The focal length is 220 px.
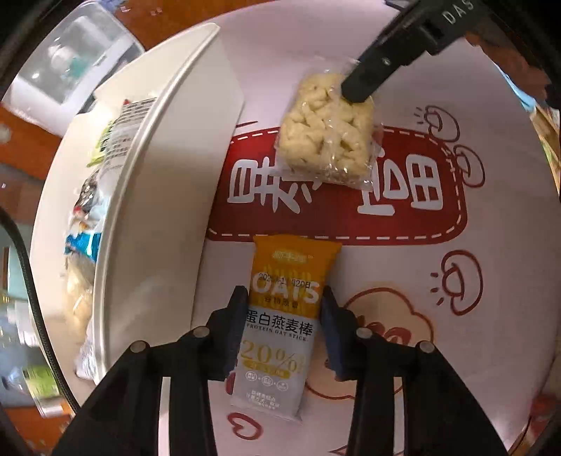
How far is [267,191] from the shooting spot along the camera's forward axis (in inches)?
5.94

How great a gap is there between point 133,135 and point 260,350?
175 millimetres

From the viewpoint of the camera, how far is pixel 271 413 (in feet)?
0.33

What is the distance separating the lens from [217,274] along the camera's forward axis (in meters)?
0.15

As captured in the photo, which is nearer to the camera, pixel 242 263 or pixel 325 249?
pixel 325 249

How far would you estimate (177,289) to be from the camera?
4.86 inches

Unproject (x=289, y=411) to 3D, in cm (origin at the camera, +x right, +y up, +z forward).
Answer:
(0.6, -10.4, 9.8)

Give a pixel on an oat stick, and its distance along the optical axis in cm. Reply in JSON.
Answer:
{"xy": [280, 322], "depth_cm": 11.1}

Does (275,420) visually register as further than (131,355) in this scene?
Yes

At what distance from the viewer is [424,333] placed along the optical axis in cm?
10.5

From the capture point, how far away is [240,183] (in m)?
0.16

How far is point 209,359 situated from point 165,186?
0.282 feet

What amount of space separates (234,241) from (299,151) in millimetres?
75

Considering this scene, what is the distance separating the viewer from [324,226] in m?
0.14

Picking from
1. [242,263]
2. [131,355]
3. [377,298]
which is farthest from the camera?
[242,263]

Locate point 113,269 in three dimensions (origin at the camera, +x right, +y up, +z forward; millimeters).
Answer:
(-71, -13, 72)

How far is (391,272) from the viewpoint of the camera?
11.9 centimetres

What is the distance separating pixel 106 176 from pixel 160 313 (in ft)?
0.39
